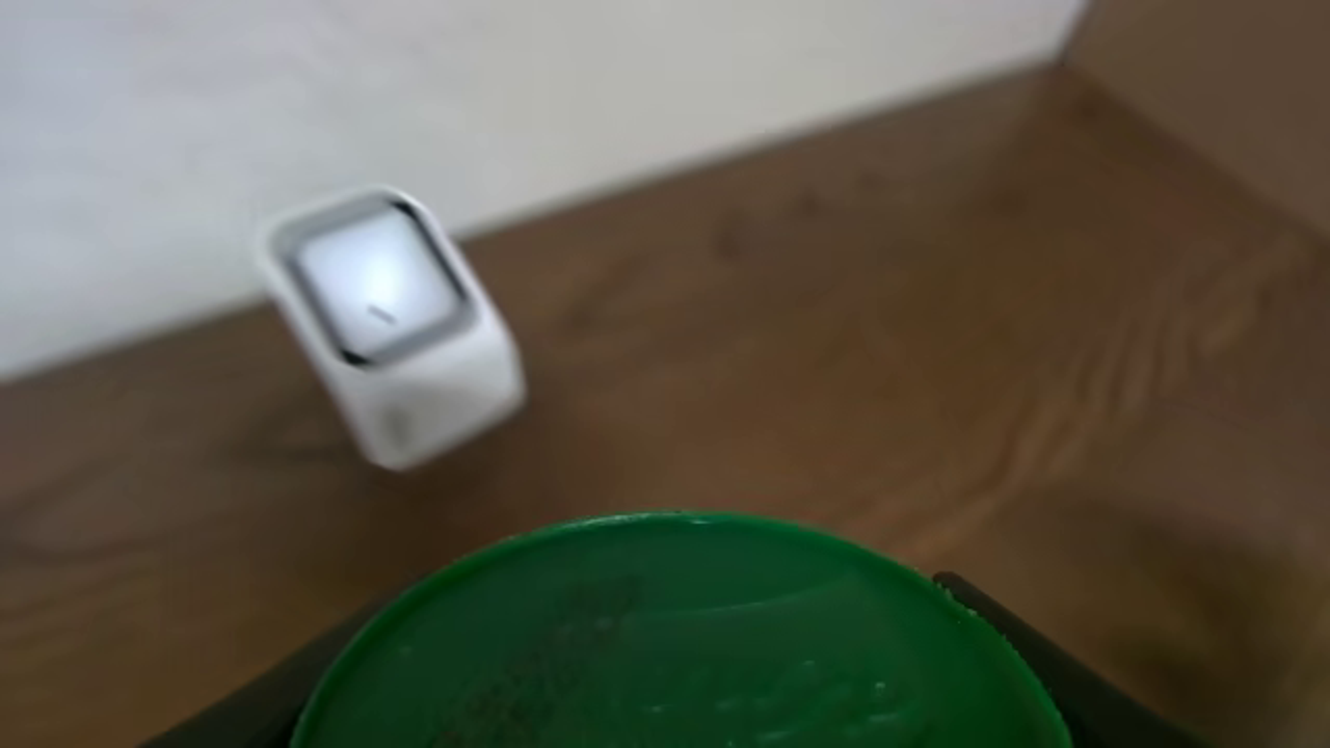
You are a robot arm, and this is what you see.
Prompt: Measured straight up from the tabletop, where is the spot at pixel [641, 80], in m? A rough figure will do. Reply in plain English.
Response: Its height is 0.09m.

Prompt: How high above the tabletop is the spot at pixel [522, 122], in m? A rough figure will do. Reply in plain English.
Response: It's 0.08m up.

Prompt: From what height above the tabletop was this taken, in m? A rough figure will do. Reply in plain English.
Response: It's 0.34m up.

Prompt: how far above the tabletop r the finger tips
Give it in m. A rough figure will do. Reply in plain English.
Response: The tips are 0.25m up.

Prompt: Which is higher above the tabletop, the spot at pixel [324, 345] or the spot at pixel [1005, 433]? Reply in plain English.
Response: It's the spot at pixel [324, 345].

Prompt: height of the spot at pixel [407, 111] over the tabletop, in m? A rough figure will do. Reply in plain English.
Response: Its height is 0.11m.

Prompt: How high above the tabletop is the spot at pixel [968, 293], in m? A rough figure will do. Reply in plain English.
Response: It's 0.00m up.

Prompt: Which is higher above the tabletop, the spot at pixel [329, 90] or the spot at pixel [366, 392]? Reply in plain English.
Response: It's the spot at pixel [329, 90].

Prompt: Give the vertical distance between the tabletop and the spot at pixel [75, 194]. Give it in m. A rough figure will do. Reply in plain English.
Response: Its height is 0.10m.

